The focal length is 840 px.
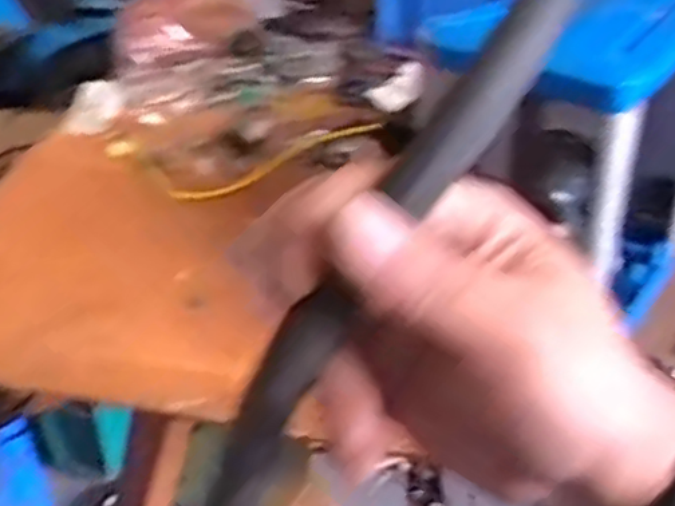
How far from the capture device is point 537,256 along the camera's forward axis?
220 millimetres

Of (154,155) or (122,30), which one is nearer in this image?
(154,155)

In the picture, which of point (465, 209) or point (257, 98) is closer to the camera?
point (465, 209)

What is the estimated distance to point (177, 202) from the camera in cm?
78.6

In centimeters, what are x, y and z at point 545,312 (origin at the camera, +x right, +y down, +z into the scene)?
(5.4, 1.5, 21.3)

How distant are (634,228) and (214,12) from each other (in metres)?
0.493

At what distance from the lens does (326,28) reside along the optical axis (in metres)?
0.911

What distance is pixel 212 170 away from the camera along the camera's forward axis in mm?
807

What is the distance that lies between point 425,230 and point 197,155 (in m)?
0.628

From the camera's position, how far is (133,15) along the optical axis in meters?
0.877

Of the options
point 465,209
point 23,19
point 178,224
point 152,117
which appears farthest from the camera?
point 23,19

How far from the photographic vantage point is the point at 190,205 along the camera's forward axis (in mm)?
788

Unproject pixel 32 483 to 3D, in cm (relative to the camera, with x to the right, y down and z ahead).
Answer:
(-37.6, 28.6, 106.8)

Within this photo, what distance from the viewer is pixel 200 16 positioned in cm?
90.5

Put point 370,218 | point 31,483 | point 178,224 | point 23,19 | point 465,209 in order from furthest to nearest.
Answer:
1. point 23,19
2. point 31,483
3. point 178,224
4. point 465,209
5. point 370,218

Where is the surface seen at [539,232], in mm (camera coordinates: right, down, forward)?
(55, -6, 226)

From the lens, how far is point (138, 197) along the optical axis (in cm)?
77.6

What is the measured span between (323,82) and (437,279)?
2.376 ft

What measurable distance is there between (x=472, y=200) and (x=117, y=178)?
0.605 meters

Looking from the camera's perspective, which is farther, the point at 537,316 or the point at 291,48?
the point at 291,48

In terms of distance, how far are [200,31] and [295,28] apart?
10.2 centimetres

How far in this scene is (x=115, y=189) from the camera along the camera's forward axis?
0.782m

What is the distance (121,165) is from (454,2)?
38.2 cm
